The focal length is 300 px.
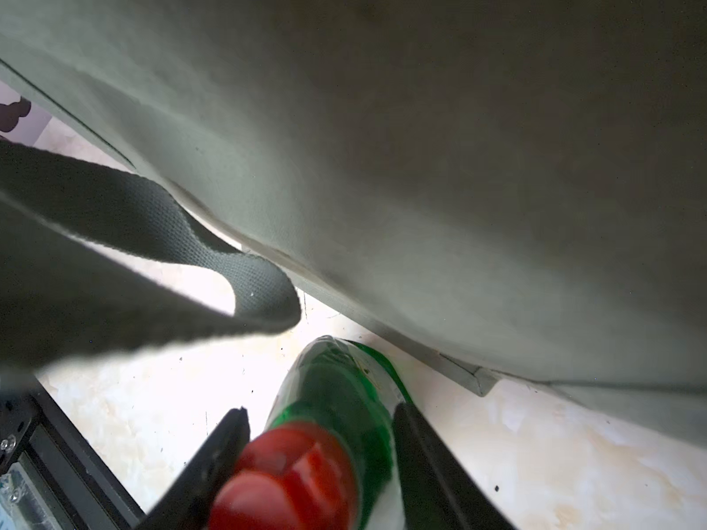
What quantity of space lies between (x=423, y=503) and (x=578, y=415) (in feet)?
0.722

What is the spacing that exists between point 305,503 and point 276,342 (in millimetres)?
231

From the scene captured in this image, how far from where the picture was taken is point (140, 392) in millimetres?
298

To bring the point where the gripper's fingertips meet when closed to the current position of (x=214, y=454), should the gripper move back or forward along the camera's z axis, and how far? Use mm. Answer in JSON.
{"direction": "back", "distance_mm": 27}

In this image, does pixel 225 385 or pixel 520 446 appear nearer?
pixel 520 446

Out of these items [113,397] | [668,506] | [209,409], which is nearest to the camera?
[668,506]

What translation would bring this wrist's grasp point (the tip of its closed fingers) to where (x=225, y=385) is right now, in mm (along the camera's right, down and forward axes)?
(-117, 63, 186)

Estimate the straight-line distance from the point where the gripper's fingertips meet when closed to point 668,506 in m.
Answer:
0.248

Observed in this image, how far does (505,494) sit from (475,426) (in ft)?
0.133

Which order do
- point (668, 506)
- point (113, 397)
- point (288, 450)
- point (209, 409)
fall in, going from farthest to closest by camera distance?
point (113, 397)
point (209, 409)
point (668, 506)
point (288, 450)

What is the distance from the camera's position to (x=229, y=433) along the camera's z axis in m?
0.076

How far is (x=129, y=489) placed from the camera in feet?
0.896

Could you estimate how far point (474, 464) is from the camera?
0.233 meters

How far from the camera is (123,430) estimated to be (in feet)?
0.954

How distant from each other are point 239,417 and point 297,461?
0.083ft

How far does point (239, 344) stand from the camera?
0.291 metres

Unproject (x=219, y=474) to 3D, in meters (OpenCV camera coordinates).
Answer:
(-0.031, 0.044, 0.066)

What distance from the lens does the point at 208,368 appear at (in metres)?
0.291

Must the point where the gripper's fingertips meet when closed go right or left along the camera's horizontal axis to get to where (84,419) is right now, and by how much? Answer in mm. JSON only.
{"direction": "left", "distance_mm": 289}

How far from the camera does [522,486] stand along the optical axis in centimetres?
22.5

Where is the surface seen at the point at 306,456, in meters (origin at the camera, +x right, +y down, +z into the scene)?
(-0.011, 0.042, 0.070)

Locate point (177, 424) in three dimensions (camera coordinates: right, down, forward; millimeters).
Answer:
(-176, 147, 281)

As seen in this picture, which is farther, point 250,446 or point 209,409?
point 209,409

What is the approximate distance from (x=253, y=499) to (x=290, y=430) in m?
0.018

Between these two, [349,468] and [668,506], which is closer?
[349,468]

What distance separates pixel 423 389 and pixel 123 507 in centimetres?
30.4

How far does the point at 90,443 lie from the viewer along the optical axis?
0.963 feet
